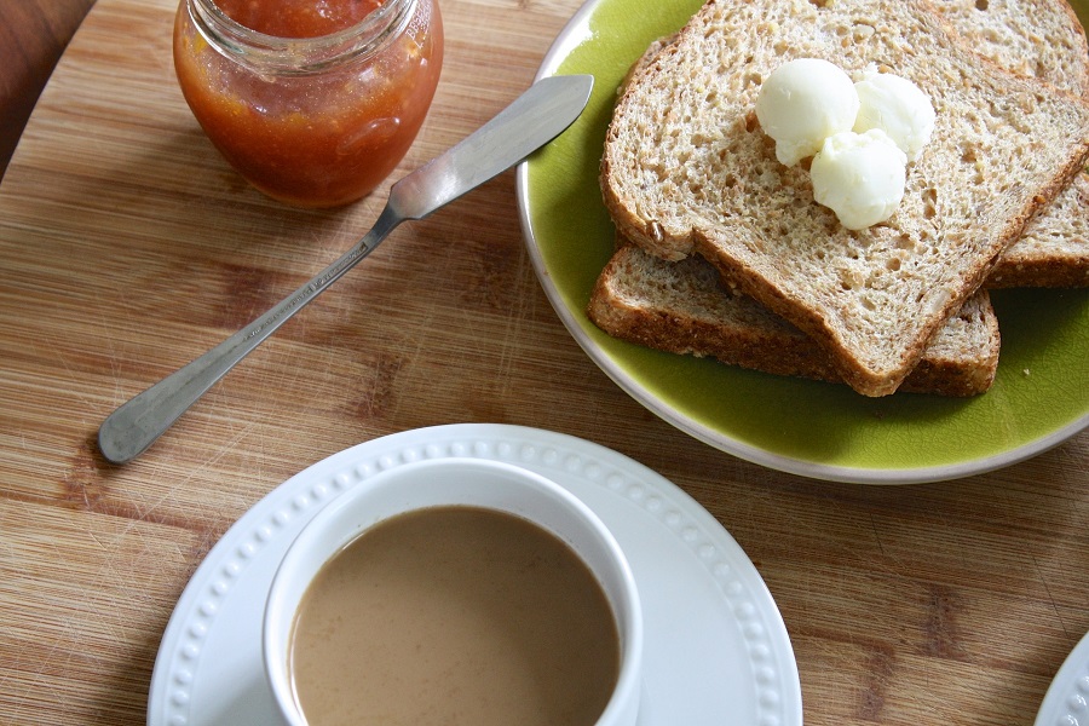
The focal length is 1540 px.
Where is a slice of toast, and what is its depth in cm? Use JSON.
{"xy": [765, 334], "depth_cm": 39.7}
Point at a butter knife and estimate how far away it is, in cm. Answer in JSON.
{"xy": [399, 206], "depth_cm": 42.6}
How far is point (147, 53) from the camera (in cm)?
46.3
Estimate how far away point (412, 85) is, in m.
0.41
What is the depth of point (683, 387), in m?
0.39
